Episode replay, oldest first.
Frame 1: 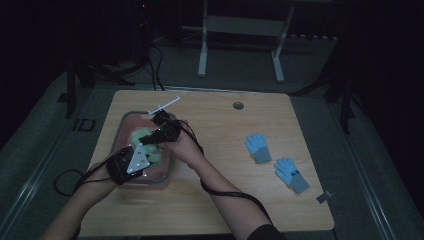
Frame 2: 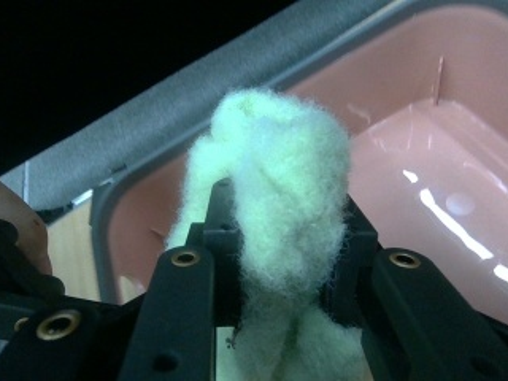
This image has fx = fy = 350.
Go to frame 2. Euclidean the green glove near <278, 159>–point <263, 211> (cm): 1.2
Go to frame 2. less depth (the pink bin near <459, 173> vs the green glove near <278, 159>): green glove
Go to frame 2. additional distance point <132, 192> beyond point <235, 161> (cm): 13.0
